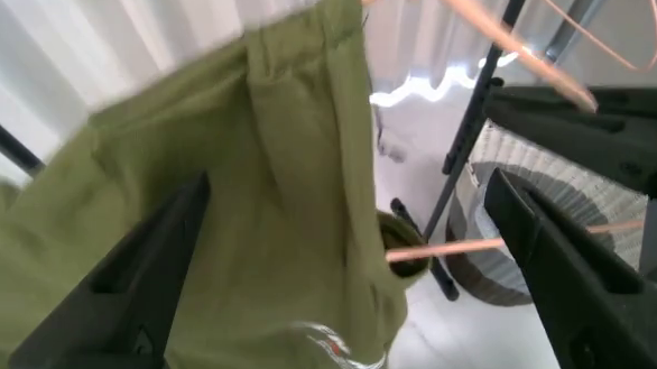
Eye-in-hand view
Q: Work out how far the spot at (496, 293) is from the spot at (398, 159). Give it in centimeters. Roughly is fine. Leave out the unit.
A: 63
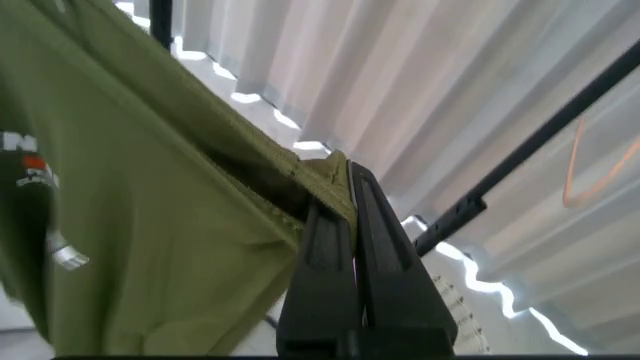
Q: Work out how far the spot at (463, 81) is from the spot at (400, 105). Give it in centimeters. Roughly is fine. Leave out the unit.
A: 27
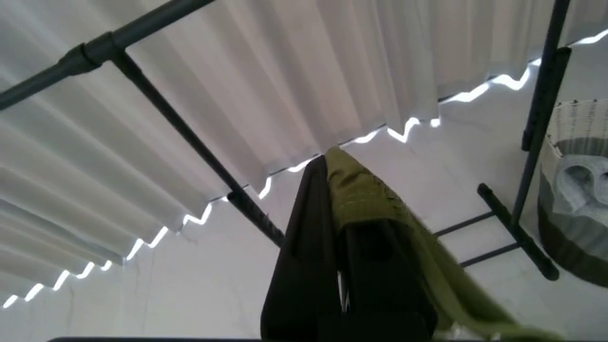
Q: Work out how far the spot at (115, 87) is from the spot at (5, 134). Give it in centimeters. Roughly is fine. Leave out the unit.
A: 46
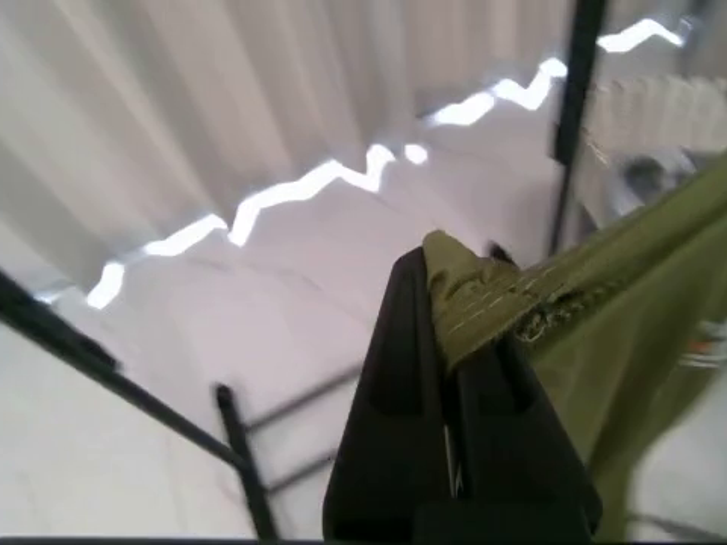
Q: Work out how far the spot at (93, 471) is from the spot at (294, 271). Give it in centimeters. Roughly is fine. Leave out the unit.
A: 63
